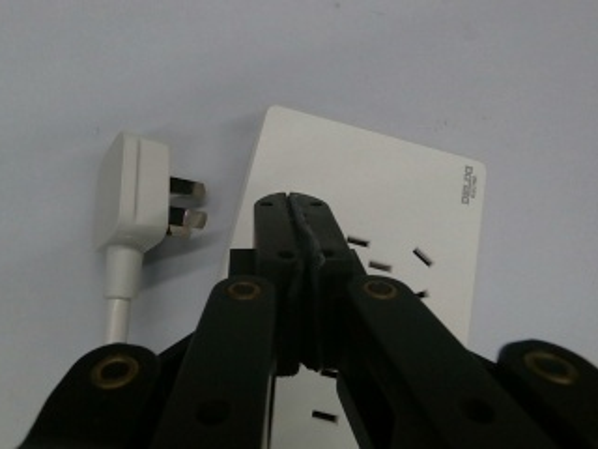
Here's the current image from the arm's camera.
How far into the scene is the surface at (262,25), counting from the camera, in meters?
I'd say 0.180 meters.
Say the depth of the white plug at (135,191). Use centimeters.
Close to 11.9 centimeters.
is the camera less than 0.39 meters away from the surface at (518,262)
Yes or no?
Yes
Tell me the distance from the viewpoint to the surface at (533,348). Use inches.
It's roughly 2.6 inches from the lens.
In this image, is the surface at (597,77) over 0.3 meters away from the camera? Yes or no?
No
